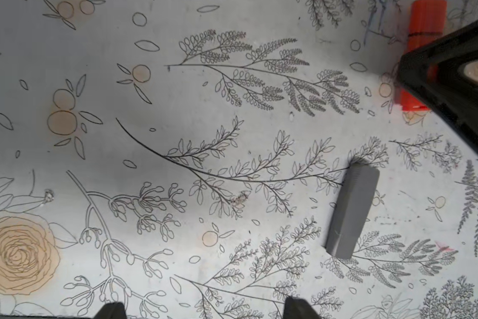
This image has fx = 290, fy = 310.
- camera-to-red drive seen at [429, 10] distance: 0.158 metres.
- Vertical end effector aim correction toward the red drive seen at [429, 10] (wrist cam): Up.
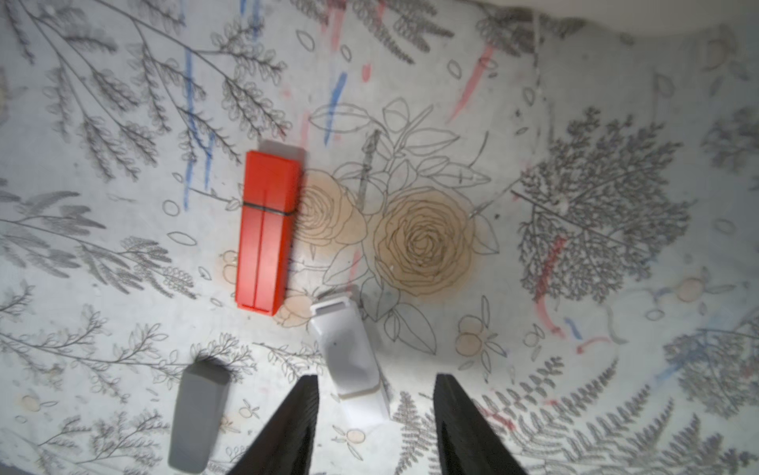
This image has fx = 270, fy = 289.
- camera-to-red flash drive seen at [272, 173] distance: 0.087 metres.
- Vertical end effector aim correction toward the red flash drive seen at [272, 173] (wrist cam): Up.
